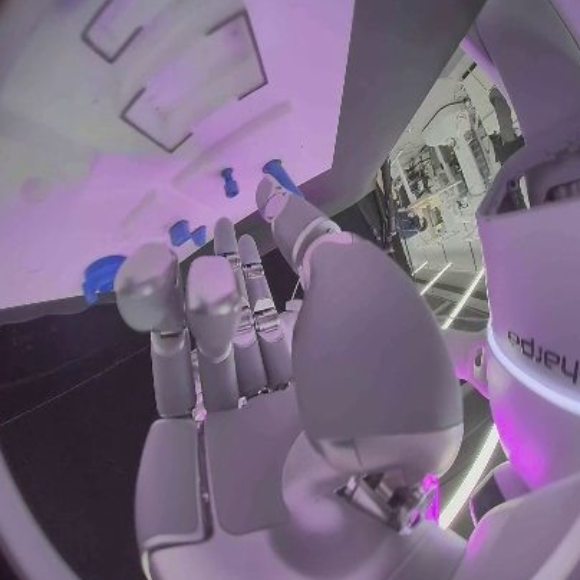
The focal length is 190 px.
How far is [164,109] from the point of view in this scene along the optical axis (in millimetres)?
67

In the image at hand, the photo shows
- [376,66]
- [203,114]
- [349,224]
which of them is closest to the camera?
[203,114]

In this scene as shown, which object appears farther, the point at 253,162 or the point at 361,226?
the point at 361,226

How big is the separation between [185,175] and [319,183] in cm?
24.4

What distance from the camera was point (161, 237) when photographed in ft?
0.676

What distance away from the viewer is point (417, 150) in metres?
2.315

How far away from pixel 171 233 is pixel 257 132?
134 mm

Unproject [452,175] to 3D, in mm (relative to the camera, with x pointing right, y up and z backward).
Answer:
(2613, 1442, -2195)

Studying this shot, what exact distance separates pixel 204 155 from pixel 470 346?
0.546 m

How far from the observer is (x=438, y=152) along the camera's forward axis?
2198 mm

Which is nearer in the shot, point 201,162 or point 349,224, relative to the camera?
point 201,162

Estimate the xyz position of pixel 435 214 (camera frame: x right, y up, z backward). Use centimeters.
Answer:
(248.1, 100.4, -261.4)

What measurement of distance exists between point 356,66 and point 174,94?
13.8 centimetres

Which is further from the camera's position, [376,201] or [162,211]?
[376,201]

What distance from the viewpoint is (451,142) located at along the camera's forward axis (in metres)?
1.707

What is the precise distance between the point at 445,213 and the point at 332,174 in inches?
138.55

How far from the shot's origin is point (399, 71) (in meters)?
0.121

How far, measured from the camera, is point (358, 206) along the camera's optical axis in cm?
70.1

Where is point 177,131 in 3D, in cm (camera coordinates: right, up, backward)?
(-6.4, 6.9, -8.3)

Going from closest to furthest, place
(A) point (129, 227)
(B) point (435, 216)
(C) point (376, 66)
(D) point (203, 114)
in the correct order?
(D) point (203, 114), (C) point (376, 66), (A) point (129, 227), (B) point (435, 216)

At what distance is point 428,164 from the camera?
2.471 m

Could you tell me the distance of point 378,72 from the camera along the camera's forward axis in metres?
0.119

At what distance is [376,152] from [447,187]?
3281 millimetres
